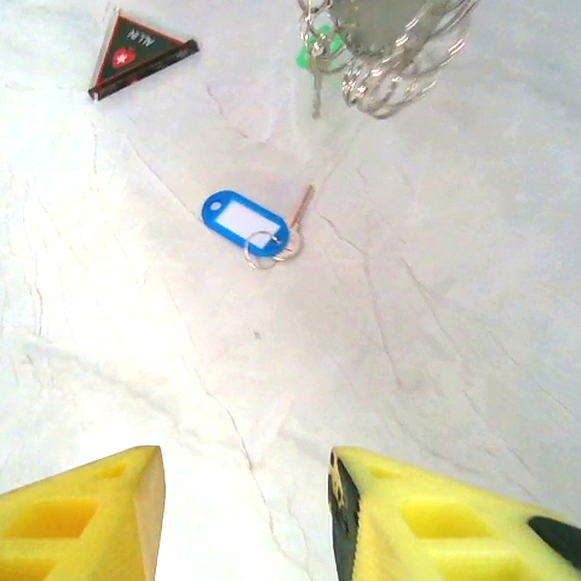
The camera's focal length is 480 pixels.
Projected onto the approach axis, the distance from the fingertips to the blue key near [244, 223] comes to fifteen centimetres.
